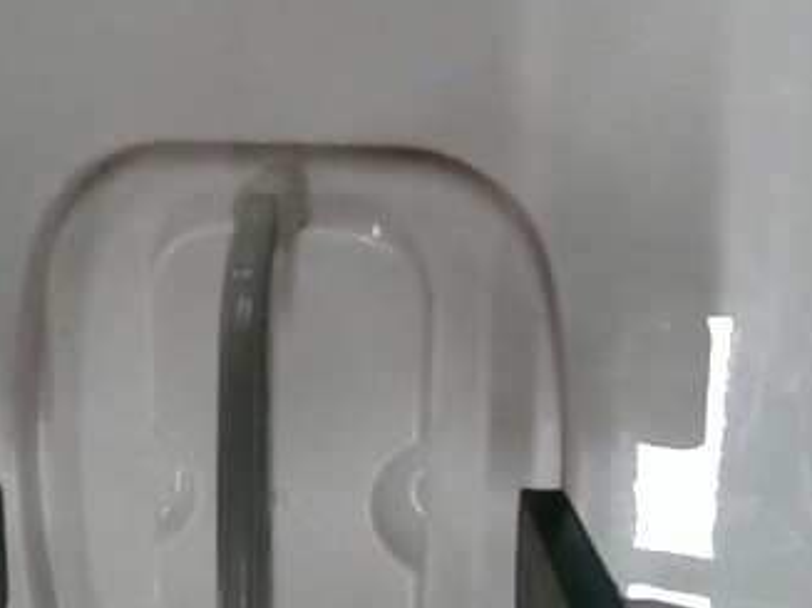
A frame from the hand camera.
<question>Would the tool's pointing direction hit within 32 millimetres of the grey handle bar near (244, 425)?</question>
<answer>yes</answer>
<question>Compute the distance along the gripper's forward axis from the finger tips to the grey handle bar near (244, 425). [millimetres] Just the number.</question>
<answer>6</answer>
